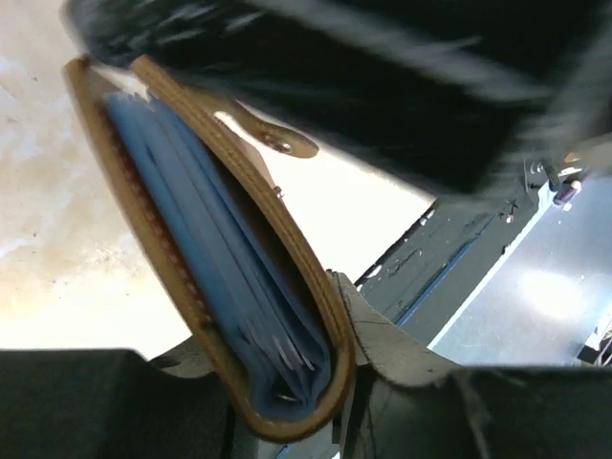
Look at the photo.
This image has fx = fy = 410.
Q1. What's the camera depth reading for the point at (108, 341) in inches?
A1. around 7.6 inches

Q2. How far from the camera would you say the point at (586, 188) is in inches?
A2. around 20.1 inches

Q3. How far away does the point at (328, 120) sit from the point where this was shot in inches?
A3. around 2.7 inches

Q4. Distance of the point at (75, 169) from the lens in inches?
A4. around 6.4 inches

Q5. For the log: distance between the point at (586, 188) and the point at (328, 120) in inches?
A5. around 22.1 inches

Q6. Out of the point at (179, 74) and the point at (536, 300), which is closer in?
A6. the point at (179, 74)

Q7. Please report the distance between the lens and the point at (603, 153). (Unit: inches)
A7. around 2.3 inches

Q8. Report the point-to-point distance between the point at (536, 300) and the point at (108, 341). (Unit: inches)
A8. around 19.5 inches

